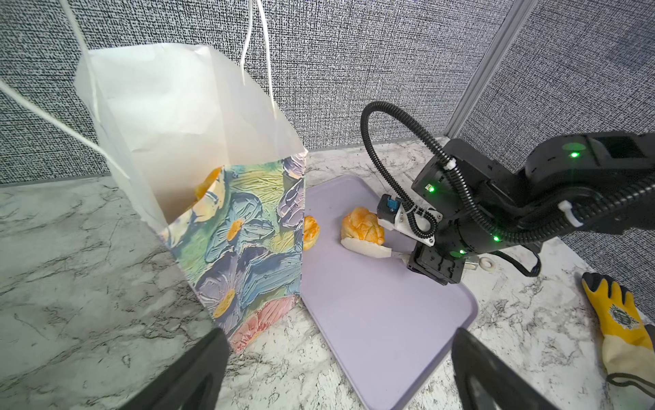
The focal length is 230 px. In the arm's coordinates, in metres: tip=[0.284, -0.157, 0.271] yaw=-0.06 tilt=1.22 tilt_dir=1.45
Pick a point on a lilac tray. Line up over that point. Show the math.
Lilac tray: pixel (387, 318)
Going straight down, the gripper lands at: (295, 407)
Error right in the picture ≈ 0.136 m
Error up in the picture ≈ 0.107 m
Picture right, in the arm's axes = (cos(yaw), sin(yaw)) = (cos(-0.06), sin(-0.06)) = (0.998, -0.060)
Picture up, in the arm's axes = (-sin(yaw), cos(yaw)) = (0.060, 0.998)
Move = error right × picture right + error up × picture up = 0.136 × (0.998, -0.060) + 0.107 × (0.060, 0.998) = (0.142, 0.099) m
Target = tip + move = (0.284, -0.157) + (0.142, 0.099) = (0.426, -0.058) m
Distance to move = √(0.142² + 0.099²) = 0.173 m
Already lined up (within 0.02 m)? 0.173 ≥ 0.02, so no
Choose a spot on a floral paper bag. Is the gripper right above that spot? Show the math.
Floral paper bag: pixel (233, 241)
Going straight down, the gripper lands at: (295, 407)
Error right in the picture ≈ -0.070 m
Error up in the picture ≈ 0.075 m
Picture right, in the arm's axes = (cos(yaw), sin(yaw)) = (cos(-0.06), sin(-0.06)) = (0.998, -0.060)
Picture up, in the arm's axes = (-sin(yaw), cos(yaw)) = (0.060, 0.998)
Move = error right × picture right + error up × picture up = -0.070 × (0.998, -0.060) + 0.075 × (0.060, 0.998) = (-0.065, 0.079) m
Target = tip + move = (0.284, -0.157) + (-0.065, 0.079) = (0.219, -0.078) m
Distance to move = √((-0.065)² + 0.079²) = 0.102 m
Lined up (within 0.02 m)? 0.102 ≥ 0.02, so no
